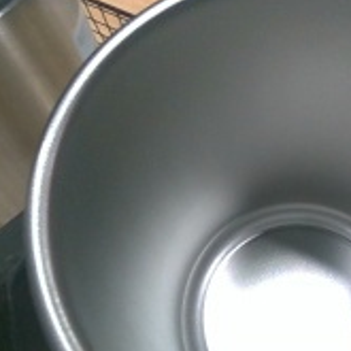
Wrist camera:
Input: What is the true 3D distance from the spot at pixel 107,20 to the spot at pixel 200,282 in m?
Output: approximately 0.316 m
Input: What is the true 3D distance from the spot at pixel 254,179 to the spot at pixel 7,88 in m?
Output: approximately 0.100 m
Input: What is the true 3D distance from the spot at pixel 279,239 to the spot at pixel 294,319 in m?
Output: approximately 0.022 m
